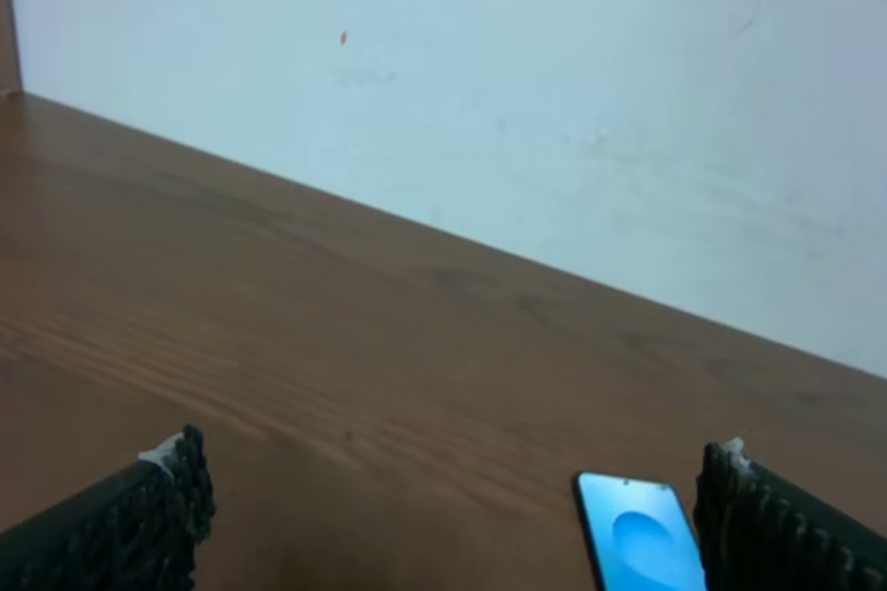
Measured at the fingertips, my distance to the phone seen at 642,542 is 291 mm.
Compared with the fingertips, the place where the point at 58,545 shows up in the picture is lower.
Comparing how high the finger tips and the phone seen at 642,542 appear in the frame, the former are higher.
